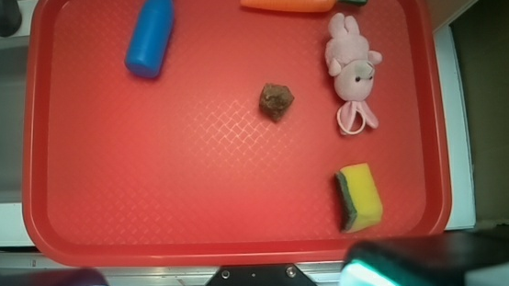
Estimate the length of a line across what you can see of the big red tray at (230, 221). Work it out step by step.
Real size ≈ 41.1 cm
Edge pixels: (24, 116), (442, 110)
Size in the image = √((442 − 24)² + (116 − 110)²) = 418 px
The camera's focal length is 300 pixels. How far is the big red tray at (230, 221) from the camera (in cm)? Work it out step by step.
Distance = focal length × real size / size in the image = 300 × 41.1 / 418 = 29.5 cm
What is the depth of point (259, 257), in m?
0.27
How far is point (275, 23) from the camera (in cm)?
30.8
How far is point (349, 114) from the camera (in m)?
0.29
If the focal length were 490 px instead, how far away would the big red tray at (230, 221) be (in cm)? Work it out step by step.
Distance = focal length × real size / size in the image = 490 × 41.1 / 418 = 48.2 cm
